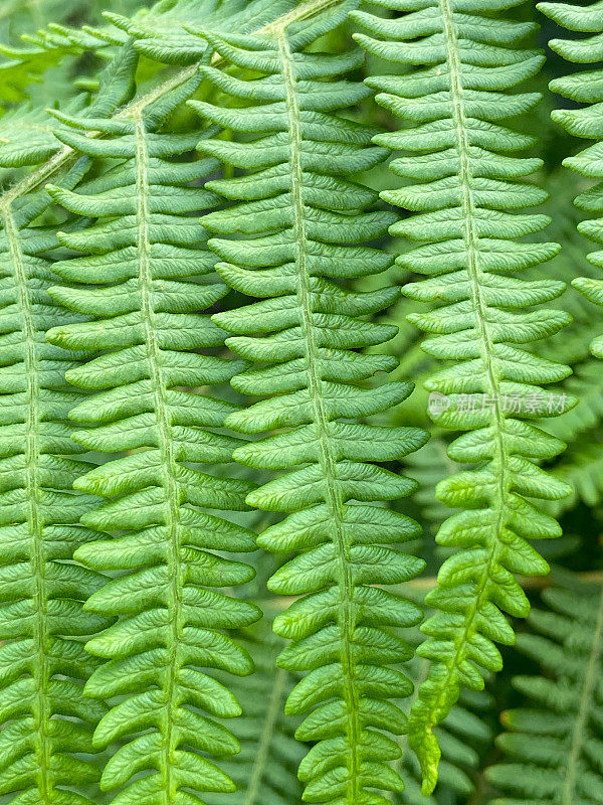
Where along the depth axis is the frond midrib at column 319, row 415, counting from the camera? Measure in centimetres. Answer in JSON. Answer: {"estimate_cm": 20.9}
